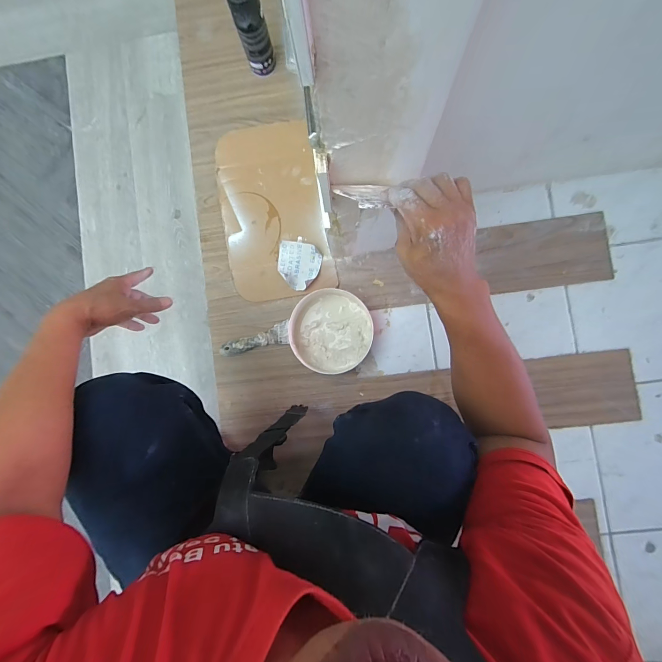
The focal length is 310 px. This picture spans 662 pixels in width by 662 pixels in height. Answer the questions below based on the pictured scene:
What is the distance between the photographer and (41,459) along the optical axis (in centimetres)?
30.9

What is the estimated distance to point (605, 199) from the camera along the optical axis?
2.197 ft

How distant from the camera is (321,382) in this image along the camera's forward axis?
0.71 metres

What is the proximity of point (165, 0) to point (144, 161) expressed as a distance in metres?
0.40

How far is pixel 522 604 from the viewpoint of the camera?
0.688 ft

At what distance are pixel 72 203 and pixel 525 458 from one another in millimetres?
1059

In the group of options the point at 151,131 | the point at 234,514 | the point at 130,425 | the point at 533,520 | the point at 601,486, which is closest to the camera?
the point at 533,520

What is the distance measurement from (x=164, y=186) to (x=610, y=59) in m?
0.91

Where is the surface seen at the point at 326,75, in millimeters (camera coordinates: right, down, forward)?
(-4, -197, 242)

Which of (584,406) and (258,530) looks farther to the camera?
(584,406)

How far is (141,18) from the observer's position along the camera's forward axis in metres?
0.78

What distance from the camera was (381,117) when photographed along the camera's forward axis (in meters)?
0.30

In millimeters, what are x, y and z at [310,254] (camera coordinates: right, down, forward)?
(-48, -175, 717)

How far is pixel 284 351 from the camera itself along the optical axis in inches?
28.44

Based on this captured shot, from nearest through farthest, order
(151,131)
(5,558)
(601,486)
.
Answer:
(5,558) < (601,486) < (151,131)

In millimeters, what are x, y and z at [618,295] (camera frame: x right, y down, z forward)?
(606, -75, 661)

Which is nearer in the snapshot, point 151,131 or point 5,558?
point 5,558

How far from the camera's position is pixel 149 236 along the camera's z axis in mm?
759

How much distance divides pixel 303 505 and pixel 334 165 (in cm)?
35.9

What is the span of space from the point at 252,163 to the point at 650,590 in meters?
1.24

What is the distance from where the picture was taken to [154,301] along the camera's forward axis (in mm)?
486

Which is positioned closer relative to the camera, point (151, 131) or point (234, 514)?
point (234, 514)

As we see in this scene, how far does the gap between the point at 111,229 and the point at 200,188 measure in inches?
9.52
